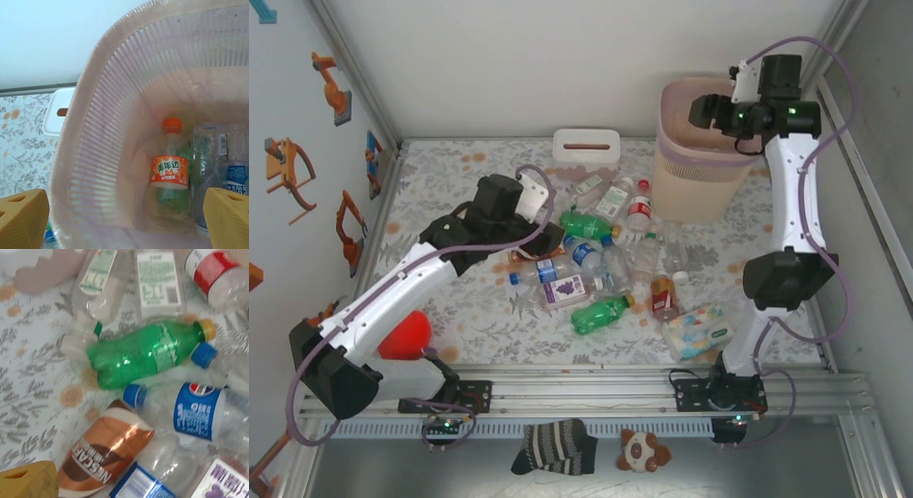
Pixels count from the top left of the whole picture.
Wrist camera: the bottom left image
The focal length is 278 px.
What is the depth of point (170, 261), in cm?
39.1
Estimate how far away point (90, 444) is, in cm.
27.4
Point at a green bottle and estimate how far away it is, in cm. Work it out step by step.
Position in the image: (144, 352)
Edges: (94, 370), (205, 333)
Size in pixels = √((205 - 94)² + (370 - 333)²) = 117 px
True size ≈ 14.3 cm
Depth = focal length · true size / size in pixels = 278 · 14.3 / 117 = 34.0 cm
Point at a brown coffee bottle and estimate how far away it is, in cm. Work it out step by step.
Position in the image: (105, 455)
Edges: (75, 441), (116, 478)
Size in pixels = √((116 - 75)² + (478 - 441)²) = 55 px
True size ≈ 5.6 cm
Depth = focal length · true size / size in pixels = 278 · 5.6 / 55 = 28.3 cm
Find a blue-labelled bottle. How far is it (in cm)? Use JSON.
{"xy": [204, 411], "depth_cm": 27.7}
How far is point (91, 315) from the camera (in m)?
0.348
